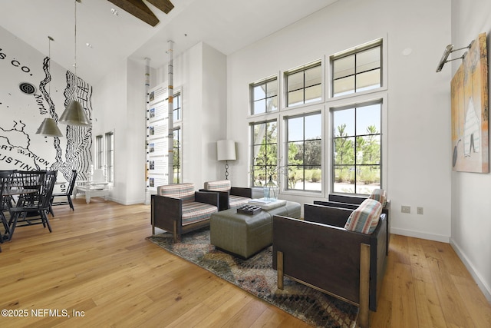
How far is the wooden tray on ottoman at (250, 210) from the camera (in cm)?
259.4
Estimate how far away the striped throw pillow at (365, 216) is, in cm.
142.2
